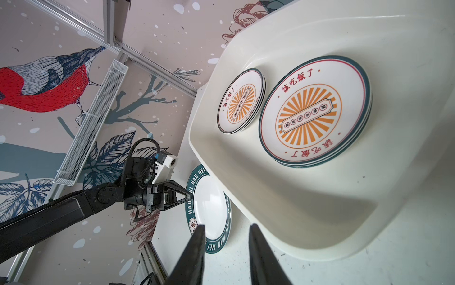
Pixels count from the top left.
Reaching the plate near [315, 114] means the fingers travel 15 cm to the right, 1 cm up and 19 cm forward.
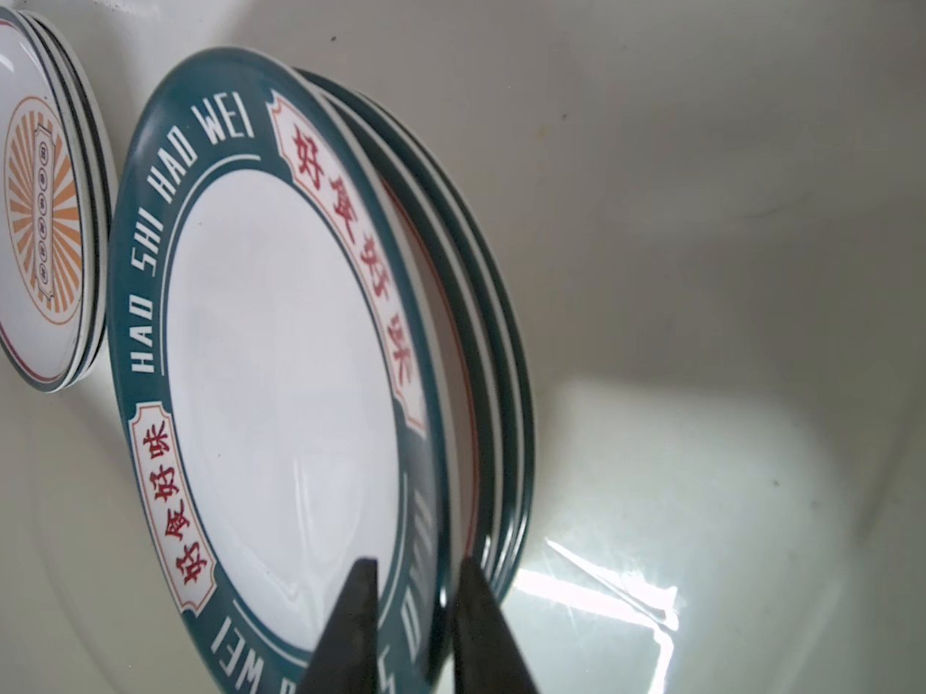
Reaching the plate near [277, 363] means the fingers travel 4 cm to the left, 0 cm up and 7 cm forward.
